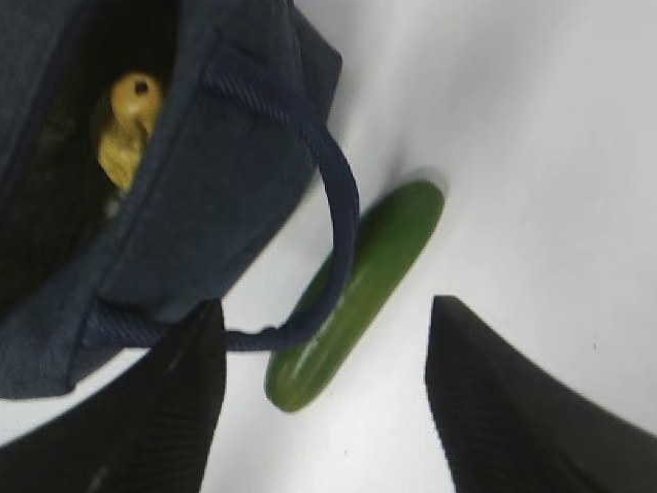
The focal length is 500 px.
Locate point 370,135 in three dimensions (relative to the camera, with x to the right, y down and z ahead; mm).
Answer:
(30, -78, 351)

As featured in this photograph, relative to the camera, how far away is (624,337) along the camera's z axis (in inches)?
12.88

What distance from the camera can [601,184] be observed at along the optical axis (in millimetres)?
328

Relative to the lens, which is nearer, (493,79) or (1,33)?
(1,33)

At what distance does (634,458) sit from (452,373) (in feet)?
0.136

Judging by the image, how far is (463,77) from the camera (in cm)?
34.3

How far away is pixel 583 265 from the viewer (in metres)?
0.330

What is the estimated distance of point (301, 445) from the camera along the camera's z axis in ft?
1.181

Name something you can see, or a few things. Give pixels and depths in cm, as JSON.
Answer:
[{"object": "cucumber", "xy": [360, 292], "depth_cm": 31.6}]

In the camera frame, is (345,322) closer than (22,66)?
No

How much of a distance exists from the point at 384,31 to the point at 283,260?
0.579ft

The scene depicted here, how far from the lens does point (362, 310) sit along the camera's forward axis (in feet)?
1.038

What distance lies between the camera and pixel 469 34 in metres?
0.343

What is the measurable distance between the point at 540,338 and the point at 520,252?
5.8 centimetres

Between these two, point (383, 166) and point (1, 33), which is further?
point (383, 166)

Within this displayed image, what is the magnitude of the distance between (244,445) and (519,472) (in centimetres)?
32.6

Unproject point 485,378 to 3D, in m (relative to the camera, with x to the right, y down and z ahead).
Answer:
(0.026, 0.022, 0.086)

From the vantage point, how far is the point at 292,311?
340 millimetres
